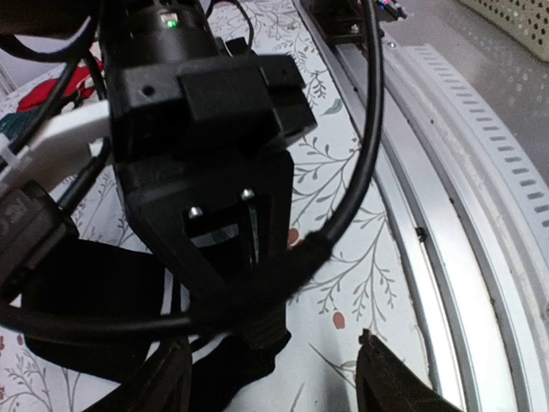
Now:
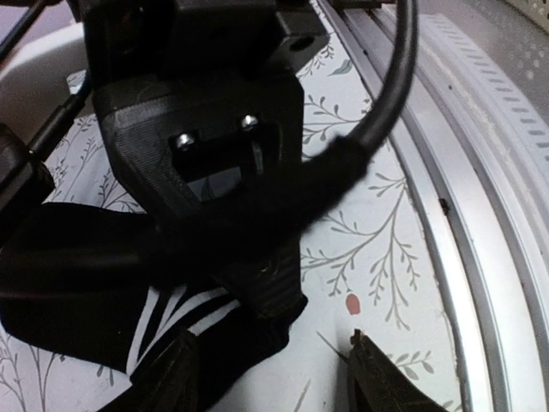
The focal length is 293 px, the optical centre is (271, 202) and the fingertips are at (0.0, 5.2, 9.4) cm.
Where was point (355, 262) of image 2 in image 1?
[341, 285]
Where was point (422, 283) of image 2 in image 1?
[398, 302]
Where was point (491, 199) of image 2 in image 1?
[465, 226]
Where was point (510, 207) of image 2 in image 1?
[482, 232]
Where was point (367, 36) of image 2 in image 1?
[356, 73]
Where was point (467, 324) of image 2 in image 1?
[439, 335]
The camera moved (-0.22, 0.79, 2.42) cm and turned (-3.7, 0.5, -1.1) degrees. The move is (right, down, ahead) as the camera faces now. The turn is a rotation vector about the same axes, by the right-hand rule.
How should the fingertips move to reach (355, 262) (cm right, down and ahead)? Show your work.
Match in image 1: (341, 285)
Lens distortion: small
Corrected for the turn = (341, 285) rotated by (3.7, -0.5, 1.1) degrees = (336, 266)
Parallax in x = 336 - 355 = -19 px
Pixels from centre = 336 - 271 = 65 px
Depth = (focal length * move right - pixels from centre * move ahead) / parallax = (293 * (-0.22) - 65 * 2.42) / (-19) = (-64.46 - 157.3) / (-19) = -221.76 / (-19) = 11.7 cm
Right of the camera ≈ 3.5 cm
Down from the camera ≈ 2.5 cm
Offset = (right, down, depth) - fingertips = (3.5, 2.5, 11.7) - (0.0, 5.2, 9.4) = (3.5, -2.7, 2.3) cm
Between the fingers? no
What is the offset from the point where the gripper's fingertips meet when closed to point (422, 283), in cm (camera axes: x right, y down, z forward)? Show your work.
Match in image 1: (398, 302)
Lens distortion: too large to triangulate
Depth by eye ≈ 10.5 cm
Right of the camera ≈ 6.1 cm
Down from the camera ≈ 3.3 cm
Offset = (right, down, depth) - fingertips = (6.1, 3.3, 10.5) - (0.0, 5.2, 9.4) = (6.1, -1.9, 1.1) cm
Between the fingers? no
